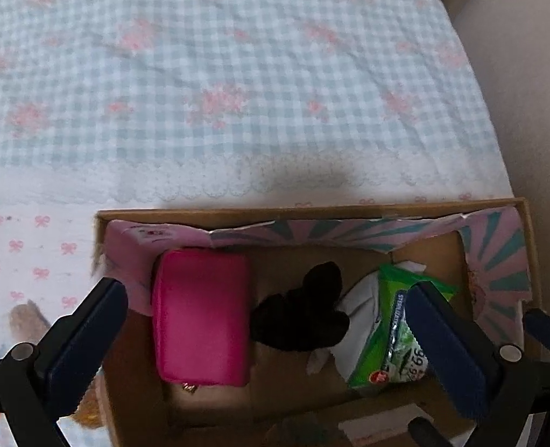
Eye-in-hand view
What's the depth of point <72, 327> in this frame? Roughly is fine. Around 0.08 metres
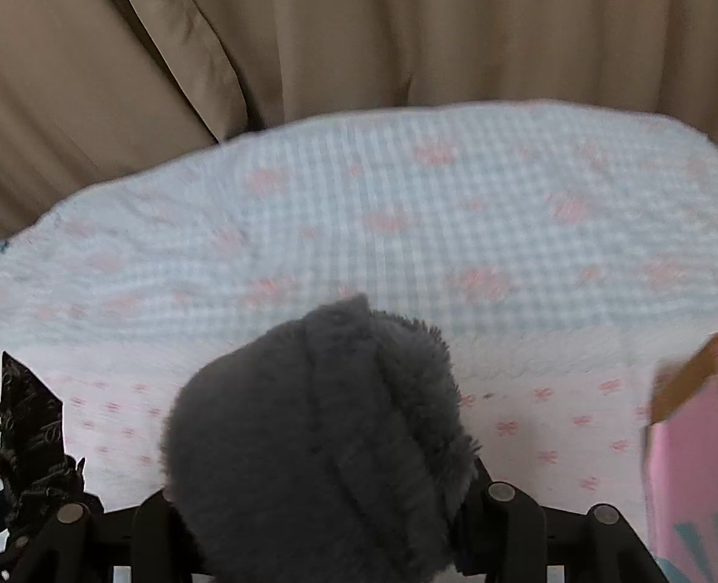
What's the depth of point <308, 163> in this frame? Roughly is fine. Around 0.43 metres
